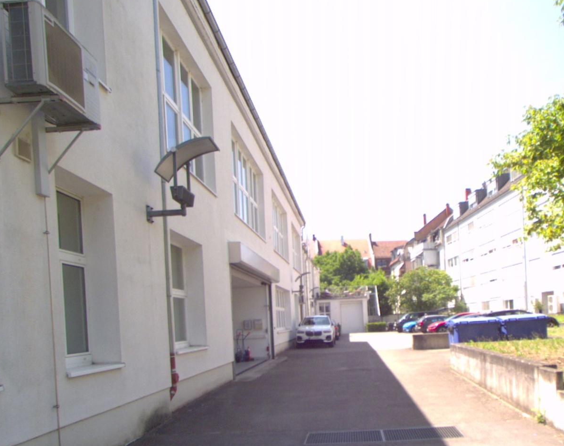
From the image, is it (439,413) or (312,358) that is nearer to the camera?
(439,413)

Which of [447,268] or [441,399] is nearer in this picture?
[441,399]

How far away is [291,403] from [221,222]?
5388 millimetres

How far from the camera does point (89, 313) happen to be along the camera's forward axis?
5984mm

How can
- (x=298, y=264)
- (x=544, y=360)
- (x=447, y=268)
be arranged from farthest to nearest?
(x=447, y=268), (x=298, y=264), (x=544, y=360)

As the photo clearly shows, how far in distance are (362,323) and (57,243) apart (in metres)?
43.6

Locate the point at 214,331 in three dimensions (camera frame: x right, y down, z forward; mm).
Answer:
(-1561, 2546, 10292)

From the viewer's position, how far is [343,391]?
9121 mm

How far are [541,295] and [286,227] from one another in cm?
2316

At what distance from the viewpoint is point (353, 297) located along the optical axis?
4615 cm

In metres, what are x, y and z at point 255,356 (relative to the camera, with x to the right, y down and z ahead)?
(-1.06, 5.46, 17.58)

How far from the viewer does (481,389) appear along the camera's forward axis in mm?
7593

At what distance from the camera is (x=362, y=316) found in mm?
46235

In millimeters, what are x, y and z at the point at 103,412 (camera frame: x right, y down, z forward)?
(-2201, 2343, 5362)

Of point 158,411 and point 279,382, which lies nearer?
point 158,411

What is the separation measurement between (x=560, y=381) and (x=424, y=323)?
30122 millimetres

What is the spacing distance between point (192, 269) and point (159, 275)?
245 centimetres

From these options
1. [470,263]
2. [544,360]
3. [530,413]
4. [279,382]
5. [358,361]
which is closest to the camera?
[530,413]

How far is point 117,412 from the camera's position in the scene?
18.4 ft

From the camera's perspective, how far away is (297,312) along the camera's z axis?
2692 cm

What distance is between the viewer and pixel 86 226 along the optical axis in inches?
245

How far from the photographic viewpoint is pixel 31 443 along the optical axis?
13.6 ft

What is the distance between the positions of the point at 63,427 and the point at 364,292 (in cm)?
5153
